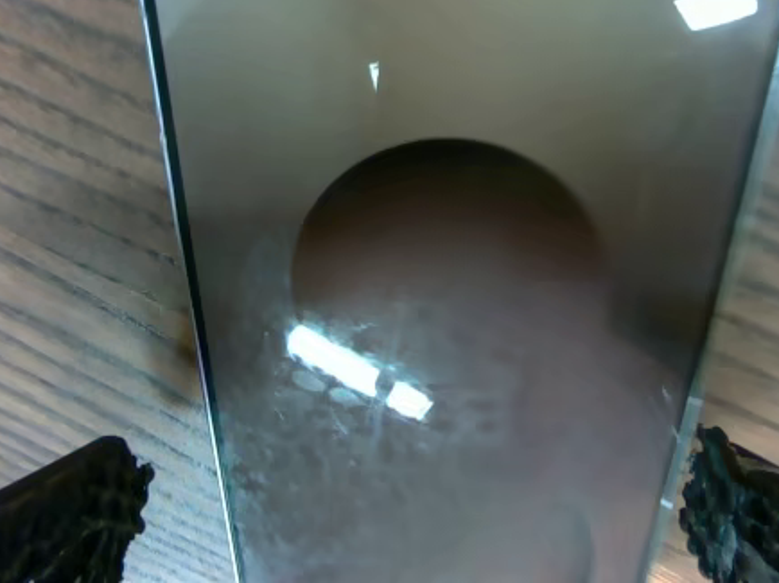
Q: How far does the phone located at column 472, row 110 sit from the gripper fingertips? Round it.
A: Around 6 centimeters.
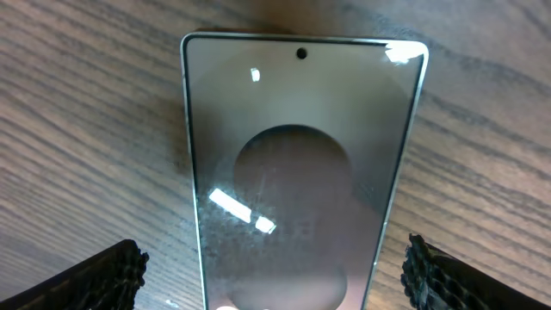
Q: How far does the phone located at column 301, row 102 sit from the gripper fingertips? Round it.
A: Around 6 centimeters.
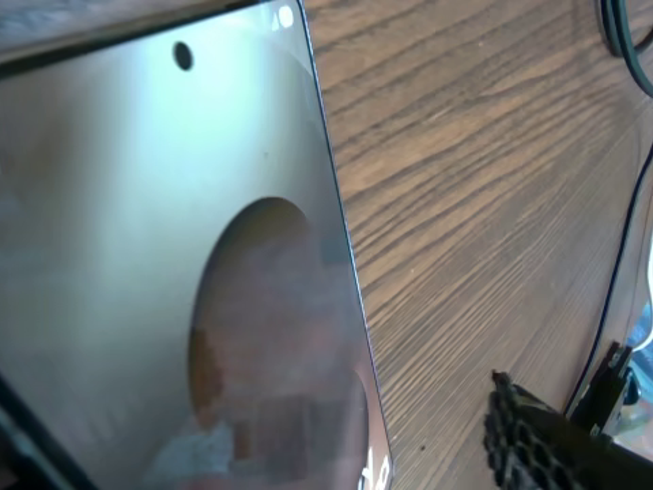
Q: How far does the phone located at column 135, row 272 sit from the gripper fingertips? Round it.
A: Around 5 centimeters.
